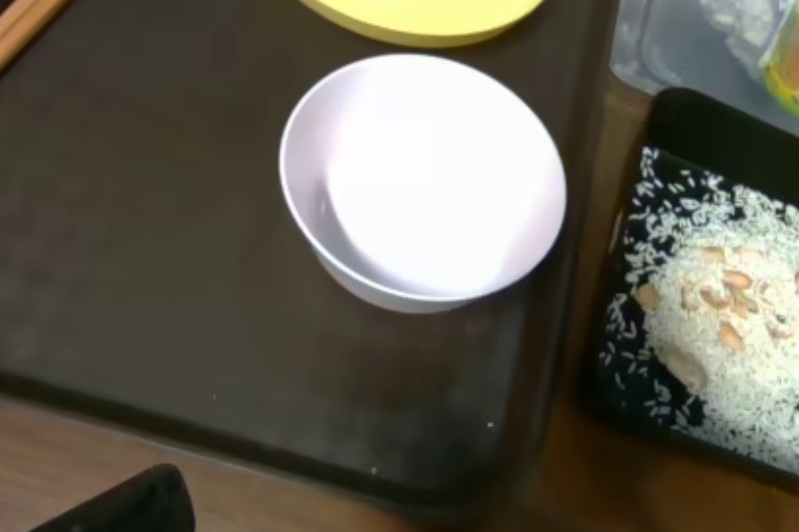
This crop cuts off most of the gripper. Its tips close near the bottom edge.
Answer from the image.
* **lateral correction for the brown tray at (98, 278):** Left.
* **forward distance from the jaw tips along the gripper's axis to the brown tray at (98, 278):** 16.3 centimetres.
